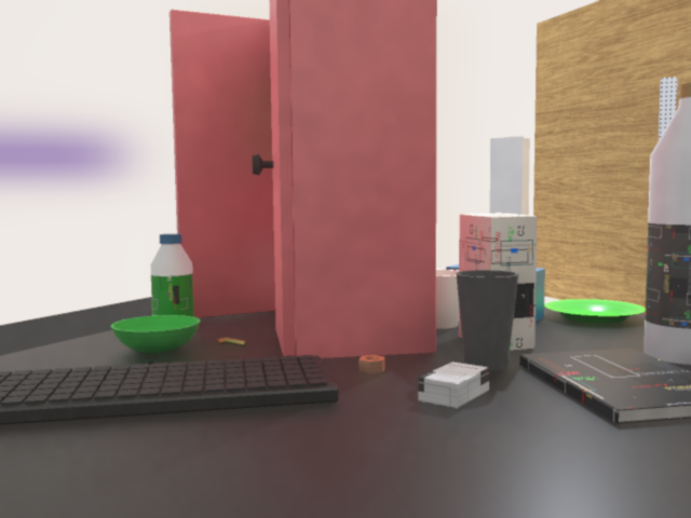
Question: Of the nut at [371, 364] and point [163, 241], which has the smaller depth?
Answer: The nut at [371, 364].

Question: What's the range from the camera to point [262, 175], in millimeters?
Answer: 1090 mm.

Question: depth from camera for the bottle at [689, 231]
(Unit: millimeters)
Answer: 745 mm.

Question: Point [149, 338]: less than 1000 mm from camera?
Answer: Yep.

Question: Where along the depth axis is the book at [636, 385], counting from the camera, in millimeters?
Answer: 639 mm.

